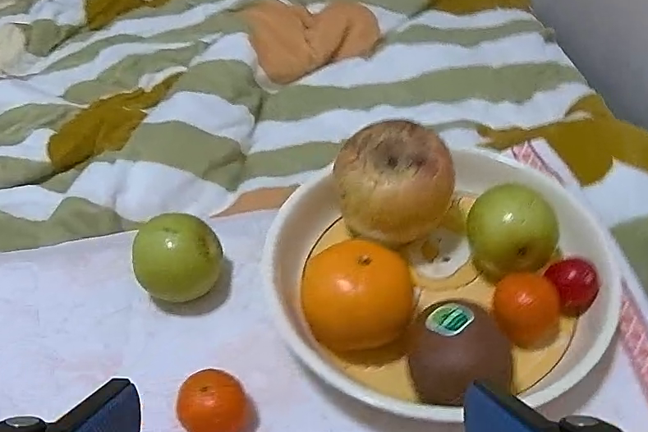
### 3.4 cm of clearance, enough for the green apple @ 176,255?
No.

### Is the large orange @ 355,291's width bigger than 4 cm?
Yes.

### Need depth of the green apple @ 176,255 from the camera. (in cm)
33.7 cm.

